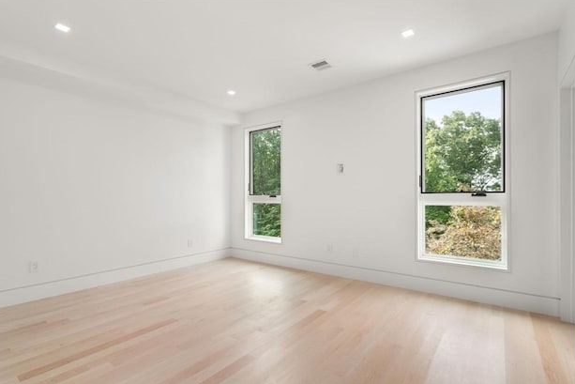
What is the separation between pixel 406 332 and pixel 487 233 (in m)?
1.72

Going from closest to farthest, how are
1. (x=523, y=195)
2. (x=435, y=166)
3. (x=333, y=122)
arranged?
(x=523, y=195), (x=435, y=166), (x=333, y=122)

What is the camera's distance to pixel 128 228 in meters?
4.48

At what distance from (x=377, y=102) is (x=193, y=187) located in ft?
11.2

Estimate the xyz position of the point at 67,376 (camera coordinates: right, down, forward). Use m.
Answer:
(-1.49, 1.25, 1.98)

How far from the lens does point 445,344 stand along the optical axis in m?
2.44

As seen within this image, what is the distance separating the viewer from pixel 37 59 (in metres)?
3.21

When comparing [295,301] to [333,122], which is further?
[333,122]

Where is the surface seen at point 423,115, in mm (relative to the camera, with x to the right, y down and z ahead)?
(1783, -1006, 3924)

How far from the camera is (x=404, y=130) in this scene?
3.95 metres

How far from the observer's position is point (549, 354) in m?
2.28

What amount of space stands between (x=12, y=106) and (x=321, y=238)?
14.1 ft

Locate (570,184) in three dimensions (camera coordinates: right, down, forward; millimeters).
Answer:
(2708, -70, 2864)

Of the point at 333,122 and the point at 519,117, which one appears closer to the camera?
the point at 519,117

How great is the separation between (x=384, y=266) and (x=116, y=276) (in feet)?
12.5

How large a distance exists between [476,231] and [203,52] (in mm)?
3807

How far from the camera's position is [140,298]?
357 centimetres

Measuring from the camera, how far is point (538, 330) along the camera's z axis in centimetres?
267

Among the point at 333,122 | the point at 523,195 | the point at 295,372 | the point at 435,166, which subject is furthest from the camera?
the point at 333,122

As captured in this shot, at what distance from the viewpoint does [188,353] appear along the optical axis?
7.48ft

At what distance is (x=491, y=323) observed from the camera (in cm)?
283

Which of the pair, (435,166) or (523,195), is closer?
(523,195)

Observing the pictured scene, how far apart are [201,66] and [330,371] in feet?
11.7
